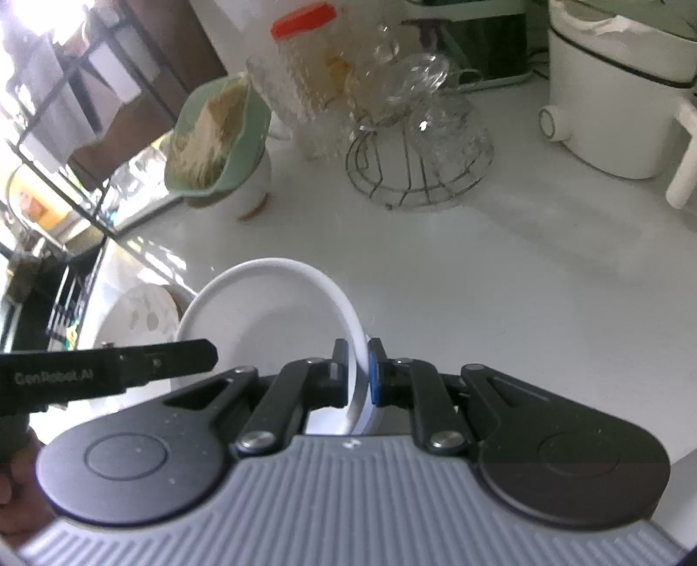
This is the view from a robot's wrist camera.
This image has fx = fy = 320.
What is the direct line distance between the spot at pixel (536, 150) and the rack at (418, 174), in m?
0.139 meters
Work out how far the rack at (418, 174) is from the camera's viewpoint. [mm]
323 millimeters
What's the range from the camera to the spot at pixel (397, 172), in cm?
33.5 centimeters
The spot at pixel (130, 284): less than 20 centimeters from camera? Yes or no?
no
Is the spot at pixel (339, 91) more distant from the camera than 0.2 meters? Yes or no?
yes
